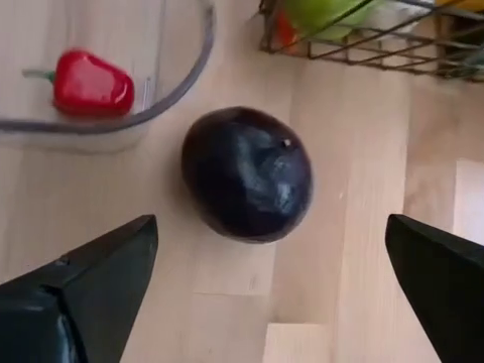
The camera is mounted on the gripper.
If the picture were reflected across its vertical centre line, is the dark purple round fruit at column 247, row 173 then to the right or left of the small red pepper at column 94, row 86?
Answer:
left
With x increasing rightward in the image, would sorting the list [the dark purple round fruit at column 247, row 173, the small red pepper at column 94, row 86] by descending x leave it unchanged?
Answer:
yes
